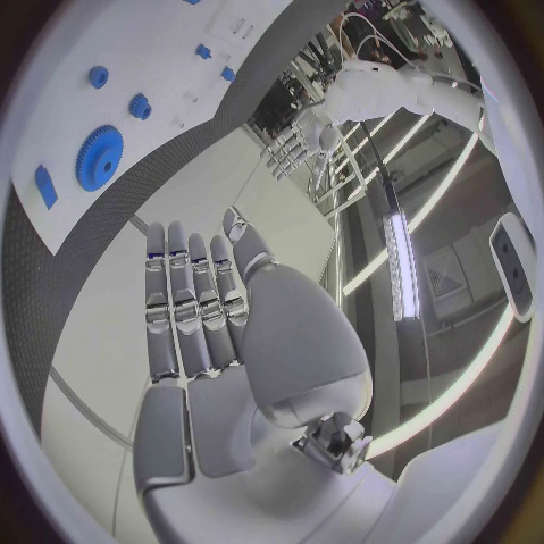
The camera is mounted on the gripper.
Pixel (368, 309) is more remote from the camera than pixel (222, 117) by 1.63 m.
From the camera's viewpoint, the closer of pixel (395, 295) and pixel (194, 217) is pixel (395, 295).
In camera coordinates, pixel (184, 160) has a depth of 0.34 m.
The photo places pixel (150, 191) at a depth of 0.26 m.
